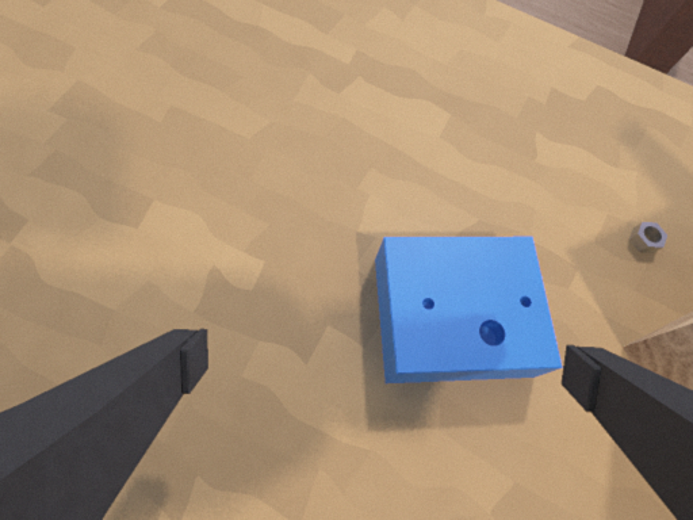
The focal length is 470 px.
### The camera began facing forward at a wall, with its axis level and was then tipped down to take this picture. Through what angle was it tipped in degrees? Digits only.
66

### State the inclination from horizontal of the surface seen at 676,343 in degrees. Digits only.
90

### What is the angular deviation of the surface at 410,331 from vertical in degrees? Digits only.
90

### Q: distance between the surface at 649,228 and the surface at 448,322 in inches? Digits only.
5

